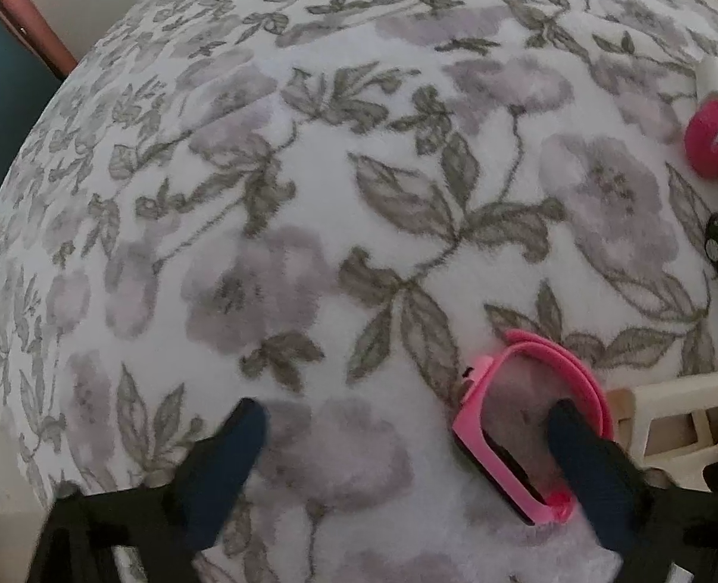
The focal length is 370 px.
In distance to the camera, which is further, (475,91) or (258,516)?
(475,91)

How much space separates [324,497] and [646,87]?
0.265 metres

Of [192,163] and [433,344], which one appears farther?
[192,163]

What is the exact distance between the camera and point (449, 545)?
0.350ft

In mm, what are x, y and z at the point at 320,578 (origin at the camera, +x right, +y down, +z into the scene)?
(-19, 114, 113)

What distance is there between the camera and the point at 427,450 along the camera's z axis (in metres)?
0.119

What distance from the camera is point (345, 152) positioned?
0.164 metres

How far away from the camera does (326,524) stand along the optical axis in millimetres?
119

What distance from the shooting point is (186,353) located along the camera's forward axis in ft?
0.508

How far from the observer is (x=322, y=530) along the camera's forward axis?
0.119 meters

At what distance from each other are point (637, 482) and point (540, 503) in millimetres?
42

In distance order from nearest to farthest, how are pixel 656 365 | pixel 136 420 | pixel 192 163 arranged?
1. pixel 656 365
2. pixel 136 420
3. pixel 192 163

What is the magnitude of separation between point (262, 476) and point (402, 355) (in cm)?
7.5

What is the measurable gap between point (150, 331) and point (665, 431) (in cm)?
23.6

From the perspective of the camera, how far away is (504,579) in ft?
0.318

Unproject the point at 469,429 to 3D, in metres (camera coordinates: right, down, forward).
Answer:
(0.034, 0.043, 0.105)

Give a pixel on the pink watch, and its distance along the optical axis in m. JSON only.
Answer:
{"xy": [515, 429], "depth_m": 0.114}

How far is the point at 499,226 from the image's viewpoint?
137mm
